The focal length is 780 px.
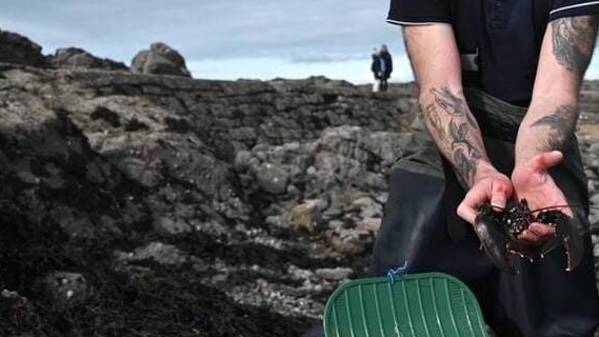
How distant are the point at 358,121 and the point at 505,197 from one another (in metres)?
15.3

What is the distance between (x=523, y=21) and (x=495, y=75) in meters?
0.21

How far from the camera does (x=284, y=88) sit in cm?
1641

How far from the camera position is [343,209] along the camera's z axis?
31.7 feet

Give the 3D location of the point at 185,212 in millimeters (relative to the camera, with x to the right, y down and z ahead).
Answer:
(-1308, 494, 8911)

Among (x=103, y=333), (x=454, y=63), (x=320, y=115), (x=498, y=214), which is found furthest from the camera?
(x=320, y=115)

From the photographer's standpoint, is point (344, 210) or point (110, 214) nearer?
point (110, 214)

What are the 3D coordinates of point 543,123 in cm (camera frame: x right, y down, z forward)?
(79, -15, 257)

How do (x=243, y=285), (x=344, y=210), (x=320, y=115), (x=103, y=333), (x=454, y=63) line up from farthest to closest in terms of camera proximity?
(x=320, y=115) → (x=344, y=210) → (x=243, y=285) → (x=103, y=333) → (x=454, y=63)

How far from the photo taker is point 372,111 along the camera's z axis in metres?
18.2

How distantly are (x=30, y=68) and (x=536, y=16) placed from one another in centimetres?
1005

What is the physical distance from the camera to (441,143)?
2.66 metres

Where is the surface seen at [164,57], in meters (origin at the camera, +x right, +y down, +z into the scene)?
(-3.24, -2.67, 18.34)

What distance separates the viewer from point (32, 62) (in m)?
13.9

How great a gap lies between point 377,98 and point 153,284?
44.0 ft

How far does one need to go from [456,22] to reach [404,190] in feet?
2.08

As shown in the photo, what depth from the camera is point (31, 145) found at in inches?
324

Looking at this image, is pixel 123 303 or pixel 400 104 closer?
pixel 123 303

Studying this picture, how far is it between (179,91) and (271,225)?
5280mm

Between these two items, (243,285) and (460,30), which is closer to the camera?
(460,30)

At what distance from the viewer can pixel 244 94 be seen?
15.2 meters

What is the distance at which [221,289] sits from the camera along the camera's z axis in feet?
22.2

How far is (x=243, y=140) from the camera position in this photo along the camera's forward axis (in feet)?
47.8
